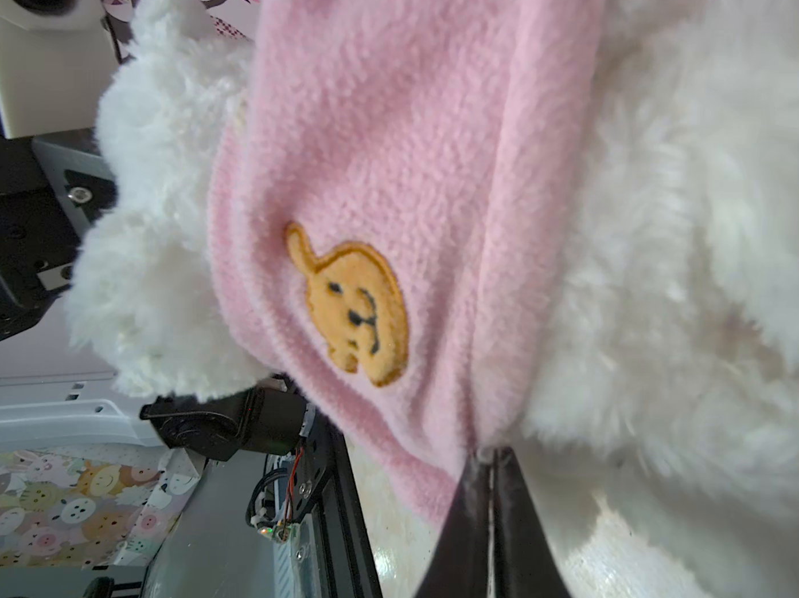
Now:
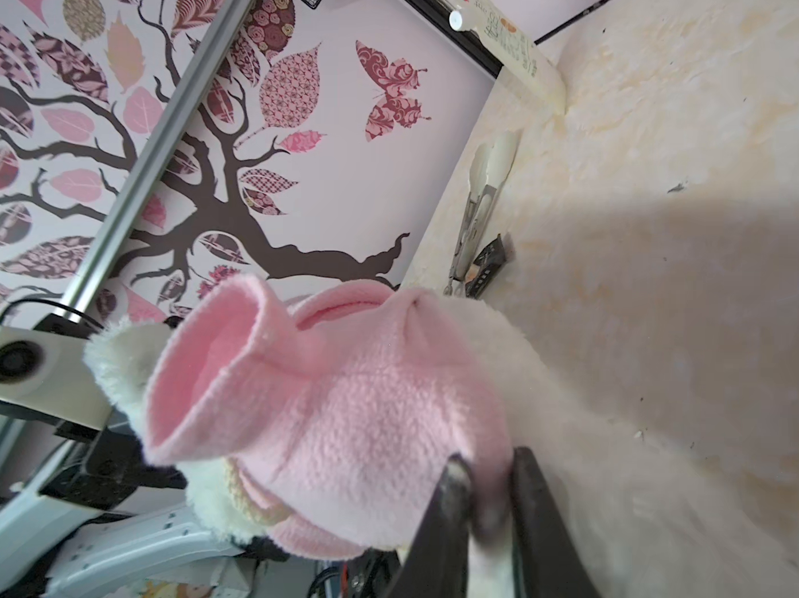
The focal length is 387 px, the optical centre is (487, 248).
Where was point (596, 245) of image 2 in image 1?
hidden
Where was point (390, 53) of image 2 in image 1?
out of view
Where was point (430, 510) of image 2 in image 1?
on the gripper
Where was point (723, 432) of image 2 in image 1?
hidden
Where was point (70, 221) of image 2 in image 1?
out of view
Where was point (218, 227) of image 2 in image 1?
hidden
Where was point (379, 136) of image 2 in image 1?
hidden
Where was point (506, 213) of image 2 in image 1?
hidden
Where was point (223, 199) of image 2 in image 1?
hidden
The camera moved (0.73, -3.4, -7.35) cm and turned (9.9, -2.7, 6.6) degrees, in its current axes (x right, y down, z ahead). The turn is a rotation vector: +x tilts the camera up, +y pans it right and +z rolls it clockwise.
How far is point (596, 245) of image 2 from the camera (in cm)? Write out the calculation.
Match in image 1: hidden, so can't triangulate
Estimated depth ~ 36.2 cm
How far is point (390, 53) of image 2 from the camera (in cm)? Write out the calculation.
Match in image 1: out of view, so can't triangulate
Estimated depth ~ 77.9 cm
